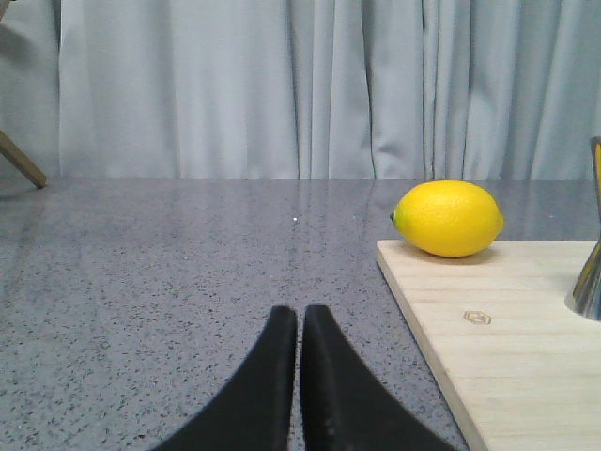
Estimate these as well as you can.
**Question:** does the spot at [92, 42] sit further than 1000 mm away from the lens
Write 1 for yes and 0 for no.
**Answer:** 0

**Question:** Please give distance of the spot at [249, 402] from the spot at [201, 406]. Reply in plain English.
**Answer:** I'd say 202 mm.

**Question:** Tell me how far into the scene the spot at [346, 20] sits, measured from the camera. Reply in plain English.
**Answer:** Close to 662 mm.

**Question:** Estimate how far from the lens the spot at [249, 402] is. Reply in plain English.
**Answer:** 70 mm.

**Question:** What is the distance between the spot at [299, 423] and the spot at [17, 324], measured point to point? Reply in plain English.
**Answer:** Around 215 mm, point to point.

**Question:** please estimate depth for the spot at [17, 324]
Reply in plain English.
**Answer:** Depth: 324 mm.

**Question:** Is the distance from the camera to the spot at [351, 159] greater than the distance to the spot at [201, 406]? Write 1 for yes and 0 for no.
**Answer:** 1

